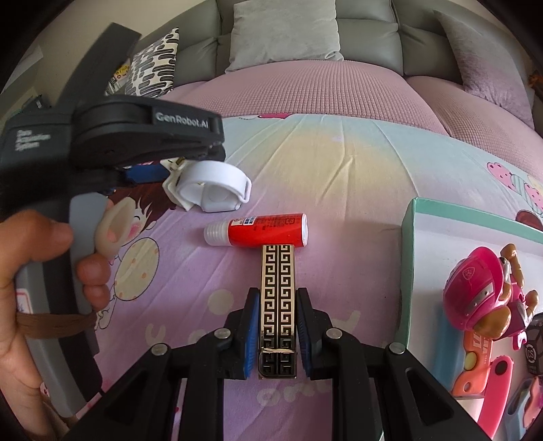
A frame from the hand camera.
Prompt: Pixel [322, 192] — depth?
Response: Somewhere near 162 mm.

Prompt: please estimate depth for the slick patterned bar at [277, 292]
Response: Estimated at 113 mm.

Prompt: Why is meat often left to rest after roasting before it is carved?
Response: Resting helps the meat keep more of its juices when it is cut.

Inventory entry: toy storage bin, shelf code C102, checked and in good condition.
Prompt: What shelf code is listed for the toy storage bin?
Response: C102

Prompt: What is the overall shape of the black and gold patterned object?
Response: Long and rectangular

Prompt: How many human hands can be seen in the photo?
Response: One hand

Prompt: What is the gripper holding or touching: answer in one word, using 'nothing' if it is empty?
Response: Bar

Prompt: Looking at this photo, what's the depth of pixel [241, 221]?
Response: That's 143 mm.

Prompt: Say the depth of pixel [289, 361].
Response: Somewhere near 94 mm.

